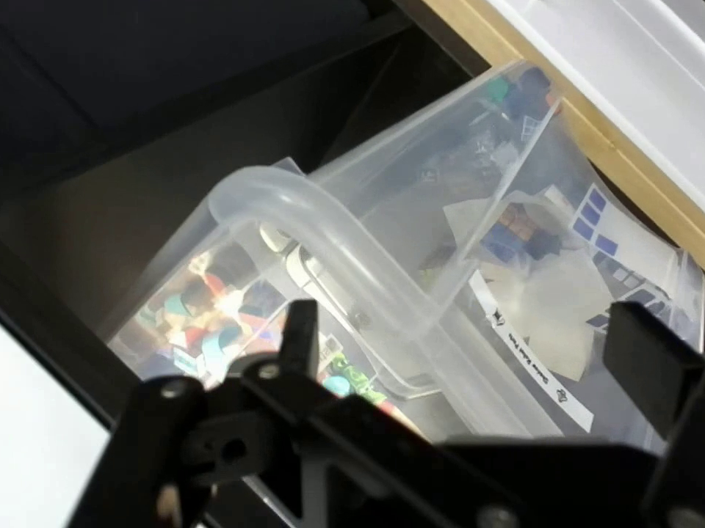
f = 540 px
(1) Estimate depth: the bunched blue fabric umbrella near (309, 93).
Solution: No bunched blue fabric umbrella in view, so I can't say.
(2) bin visible? Return a boolean.
Solution: True
